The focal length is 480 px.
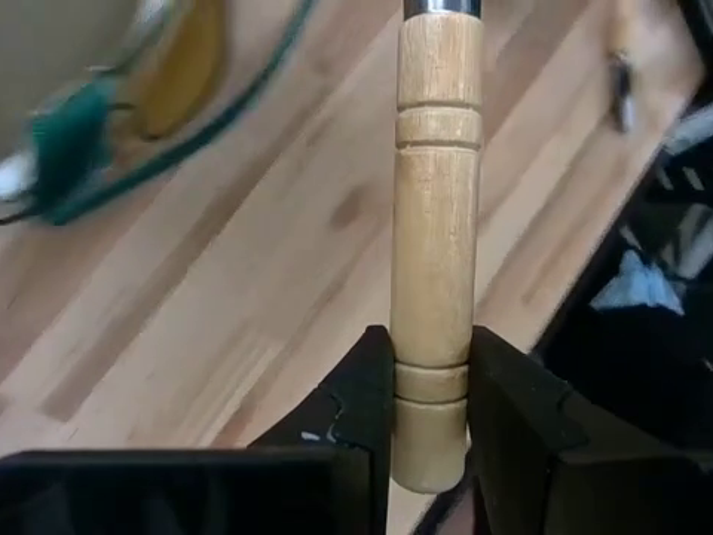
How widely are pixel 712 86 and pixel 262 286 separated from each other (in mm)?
543

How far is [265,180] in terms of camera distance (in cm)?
32.8

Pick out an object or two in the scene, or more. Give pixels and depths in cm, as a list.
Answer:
- hand rake (437,223): 9.2 cm

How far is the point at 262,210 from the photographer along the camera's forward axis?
0.33 metres

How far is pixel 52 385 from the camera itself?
29.2 cm

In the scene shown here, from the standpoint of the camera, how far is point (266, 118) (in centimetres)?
32.1

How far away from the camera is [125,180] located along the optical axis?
11.42 inches

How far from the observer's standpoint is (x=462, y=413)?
0.301 ft

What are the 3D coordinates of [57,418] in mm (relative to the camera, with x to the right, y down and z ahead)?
(-180, 91, 296)

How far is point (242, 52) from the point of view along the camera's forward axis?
1.006 feet

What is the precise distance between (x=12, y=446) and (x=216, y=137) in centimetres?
21.9

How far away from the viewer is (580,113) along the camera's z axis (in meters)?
0.45

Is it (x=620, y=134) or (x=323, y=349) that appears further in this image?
(x=620, y=134)

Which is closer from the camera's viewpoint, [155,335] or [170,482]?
[170,482]

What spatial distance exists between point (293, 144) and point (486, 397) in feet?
0.93

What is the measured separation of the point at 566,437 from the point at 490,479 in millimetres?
21

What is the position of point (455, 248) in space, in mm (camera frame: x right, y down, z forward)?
(19, -4, 92)

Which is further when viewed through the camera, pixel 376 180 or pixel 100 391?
pixel 376 180
